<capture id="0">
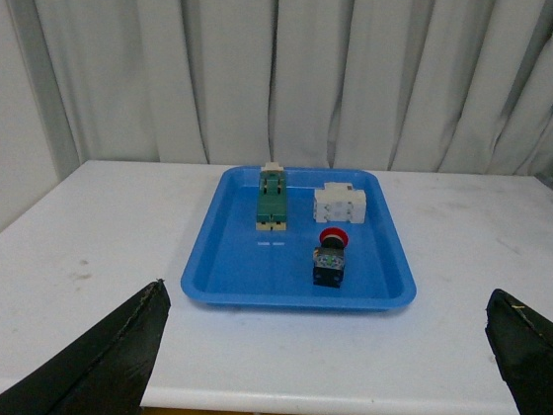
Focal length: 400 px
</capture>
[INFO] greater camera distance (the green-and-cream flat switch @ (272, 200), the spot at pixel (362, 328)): The green-and-cream flat switch @ (272, 200)
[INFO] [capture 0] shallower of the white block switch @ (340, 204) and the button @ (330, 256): The button
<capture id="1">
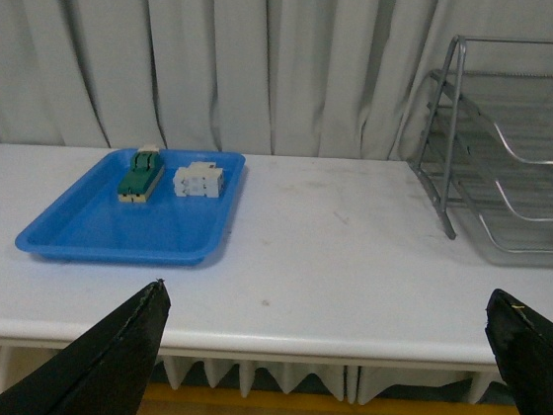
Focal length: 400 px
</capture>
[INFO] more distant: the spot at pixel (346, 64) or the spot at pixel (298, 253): The spot at pixel (346, 64)
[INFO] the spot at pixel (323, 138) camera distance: 744 mm
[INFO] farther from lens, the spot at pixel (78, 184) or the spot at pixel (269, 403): The spot at pixel (269, 403)
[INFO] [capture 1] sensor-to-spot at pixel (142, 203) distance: 646 mm
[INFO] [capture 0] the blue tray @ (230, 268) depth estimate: 505 mm
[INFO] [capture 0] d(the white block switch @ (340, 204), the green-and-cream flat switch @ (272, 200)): 101 mm
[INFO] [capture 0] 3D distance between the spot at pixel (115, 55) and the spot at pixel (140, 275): 378 mm
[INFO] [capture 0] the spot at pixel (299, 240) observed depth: 554 mm
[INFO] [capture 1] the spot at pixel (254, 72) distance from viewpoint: 666 mm
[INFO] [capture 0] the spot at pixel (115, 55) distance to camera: 647 mm
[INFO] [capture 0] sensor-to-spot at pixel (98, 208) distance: 631 mm
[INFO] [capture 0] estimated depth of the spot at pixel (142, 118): 712 mm
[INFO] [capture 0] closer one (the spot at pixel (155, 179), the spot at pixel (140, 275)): The spot at pixel (140, 275)
